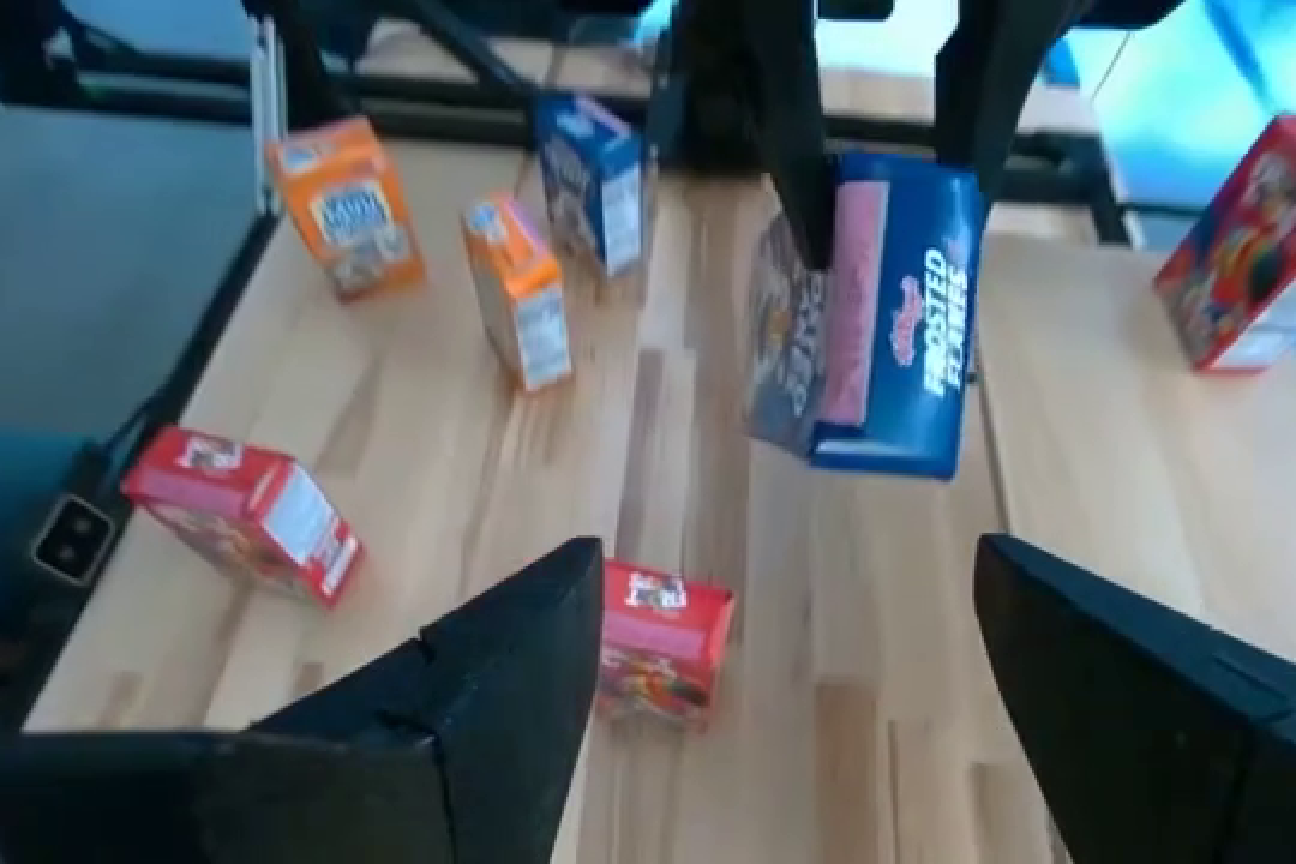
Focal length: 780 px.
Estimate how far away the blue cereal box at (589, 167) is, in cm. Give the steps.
Real span: about 11.8 cm
Opposite edges: (589, 99), (589, 255)
Span in pixels = 255 - 99 = 156 px
Distance = focal length * real span / span in pixels = 780 * 11.8 / 156 = 59.0 cm
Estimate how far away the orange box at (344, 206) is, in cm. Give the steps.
Real span: about 12.5 cm
Opposite edges: (319, 129), (373, 291)
Span in pixels = sqrt((373 - 319)^2 + (291 - 129)^2) = 171 px
Distance = focal length * real span / span in pixels = 780 * 12.5 / 171 = 57.0 cm
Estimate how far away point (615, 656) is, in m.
0.38
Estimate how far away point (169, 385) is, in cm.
56.2
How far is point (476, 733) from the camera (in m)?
0.07
